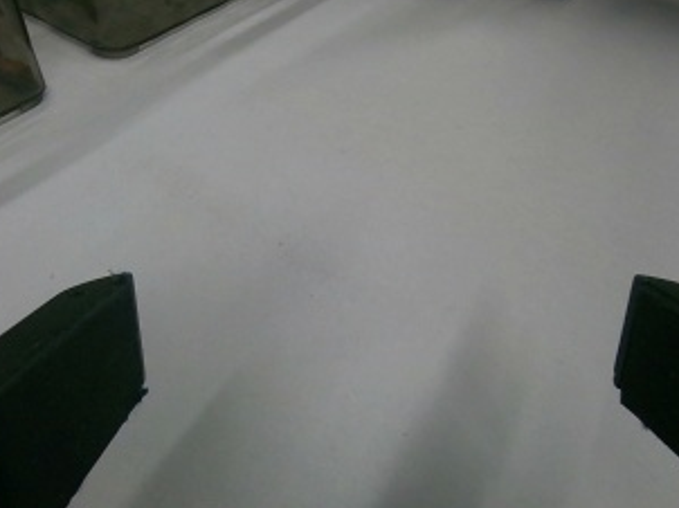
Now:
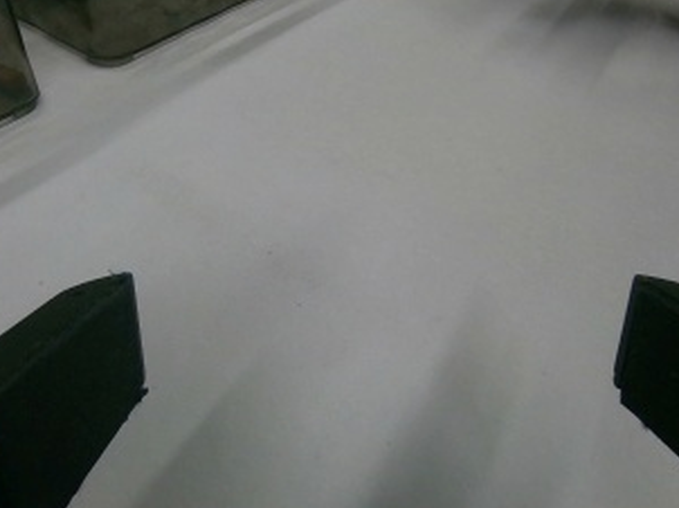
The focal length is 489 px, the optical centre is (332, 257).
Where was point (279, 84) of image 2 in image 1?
[286, 74]
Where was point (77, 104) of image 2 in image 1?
[83, 97]
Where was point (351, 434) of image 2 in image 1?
[366, 425]
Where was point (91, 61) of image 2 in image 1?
[96, 53]
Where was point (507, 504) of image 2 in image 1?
[524, 494]
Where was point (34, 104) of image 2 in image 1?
[41, 97]
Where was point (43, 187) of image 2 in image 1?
[51, 181]
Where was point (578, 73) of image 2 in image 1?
[588, 58]
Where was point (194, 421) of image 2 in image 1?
[208, 413]
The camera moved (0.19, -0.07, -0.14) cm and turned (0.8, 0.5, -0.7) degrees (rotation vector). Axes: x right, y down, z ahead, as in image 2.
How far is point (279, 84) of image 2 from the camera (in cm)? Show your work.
Same point in image 1: (286, 74)
Lens distortion: small
Corrected for the turn = (286, 74) rotated by (-0.8, -0.5, 0.7) degrees = (284, 81)
Parallax in x = 284 − 279 = 5 px, too small to triangulate
Depth by eye ≈ 20.9 cm
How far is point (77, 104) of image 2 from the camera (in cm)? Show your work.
Same point in image 1: (83, 97)
Lens distortion: small
Corrected for the turn = (83, 97) rotated by (-0.8, -0.5, 0.7) degrees = (81, 101)
Parallax in x = 81 − 77 = 4 px, too small to triangulate
Depth by eye ≈ 17.9 cm
